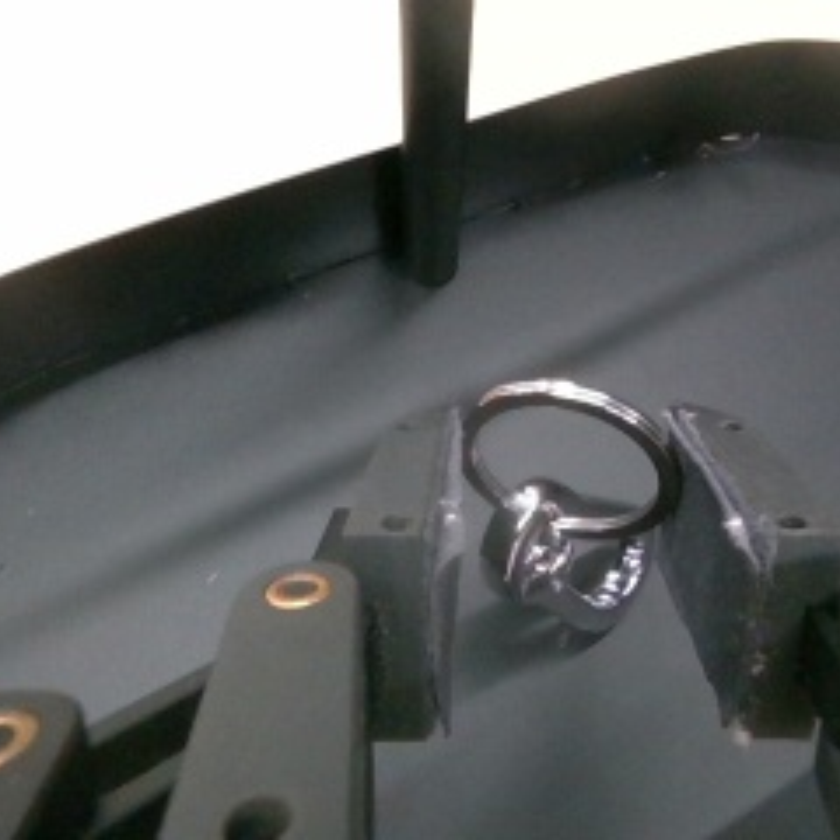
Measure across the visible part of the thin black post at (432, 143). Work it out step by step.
Physical size ~ 1.1 cm
Edge pixels: (404, 143), (463, 143)
Apparent size = 463 - 404 = 59 px
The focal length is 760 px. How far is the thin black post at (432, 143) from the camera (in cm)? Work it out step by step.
Distance = focal length * physical size / apparent size = 760 * 1.1 / 59 = 14.2 cm
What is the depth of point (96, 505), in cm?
14.2
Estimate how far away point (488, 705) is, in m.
0.14
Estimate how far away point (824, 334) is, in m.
0.18
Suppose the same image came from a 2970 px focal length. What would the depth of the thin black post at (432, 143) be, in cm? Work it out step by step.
Distance = focal length * physical size / apparent size = 2970 * 1.1 / 59 = 55.4 cm
